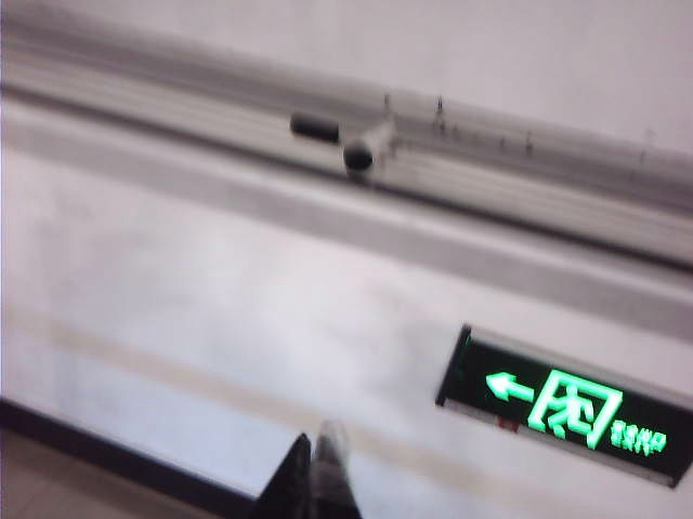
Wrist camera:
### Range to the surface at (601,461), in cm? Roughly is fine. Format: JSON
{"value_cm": 48}

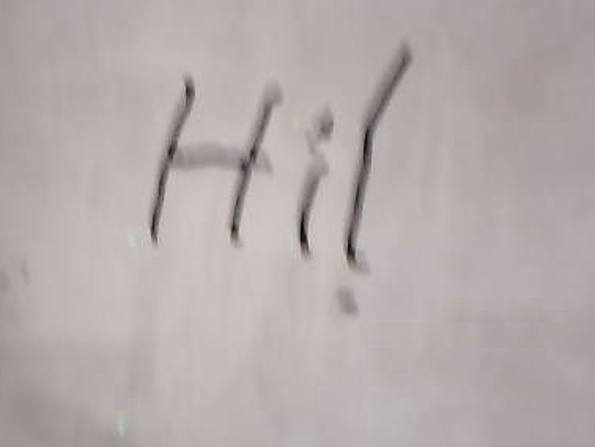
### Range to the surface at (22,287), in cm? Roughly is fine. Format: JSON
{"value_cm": 31}

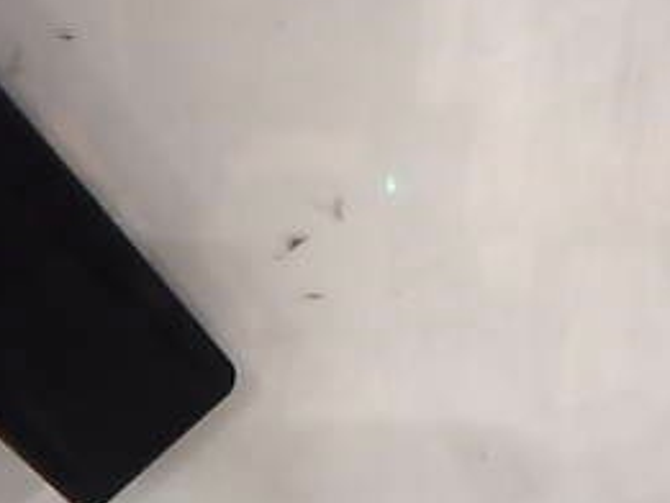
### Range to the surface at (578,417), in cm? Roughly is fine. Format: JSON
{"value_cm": 36}

